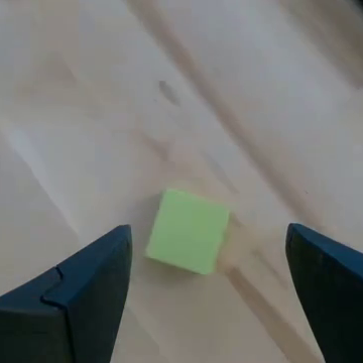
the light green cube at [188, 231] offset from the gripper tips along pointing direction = 3cm.
